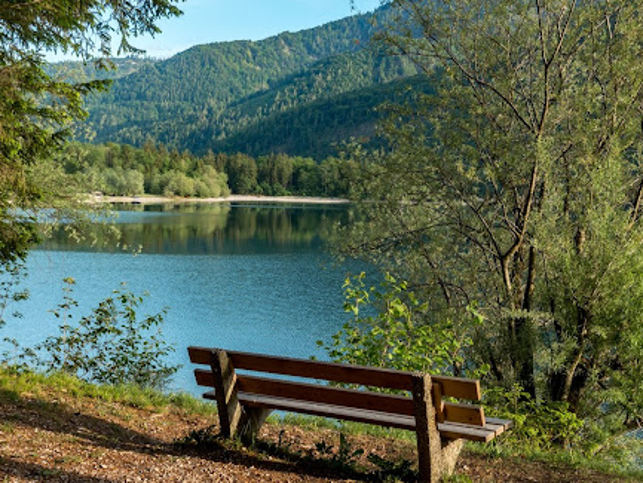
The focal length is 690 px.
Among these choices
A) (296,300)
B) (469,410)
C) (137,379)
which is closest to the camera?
(469,410)

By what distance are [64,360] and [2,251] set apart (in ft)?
6.48

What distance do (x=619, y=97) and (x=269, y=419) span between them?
8187 millimetres

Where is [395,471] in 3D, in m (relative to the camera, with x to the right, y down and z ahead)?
(0.59, 1.83, 5.44)

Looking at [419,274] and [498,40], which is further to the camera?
[419,274]

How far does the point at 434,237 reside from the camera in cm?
1414

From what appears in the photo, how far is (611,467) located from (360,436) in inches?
105

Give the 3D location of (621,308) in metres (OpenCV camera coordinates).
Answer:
(4.76, 1.06, 10.59)

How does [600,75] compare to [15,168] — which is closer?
[15,168]

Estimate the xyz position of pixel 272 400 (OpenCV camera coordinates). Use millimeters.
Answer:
(-400, 1318, 5755)

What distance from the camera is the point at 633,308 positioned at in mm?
10396

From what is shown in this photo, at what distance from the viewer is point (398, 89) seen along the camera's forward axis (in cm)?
1306

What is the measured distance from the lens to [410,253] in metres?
14.5

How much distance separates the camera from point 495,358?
41.6 ft

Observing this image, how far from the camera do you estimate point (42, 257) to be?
36915mm

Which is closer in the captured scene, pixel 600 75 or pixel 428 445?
pixel 428 445

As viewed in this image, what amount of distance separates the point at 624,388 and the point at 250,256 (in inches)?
1580

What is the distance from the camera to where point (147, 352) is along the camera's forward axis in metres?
12.3

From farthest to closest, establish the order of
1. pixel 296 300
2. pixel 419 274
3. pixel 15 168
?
pixel 296 300
pixel 419 274
pixel 15 168

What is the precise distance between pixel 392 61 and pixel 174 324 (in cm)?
1572

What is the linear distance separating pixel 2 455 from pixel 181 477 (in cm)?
133

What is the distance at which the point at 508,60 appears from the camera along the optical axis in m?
12.2

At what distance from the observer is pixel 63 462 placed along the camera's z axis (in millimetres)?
5299
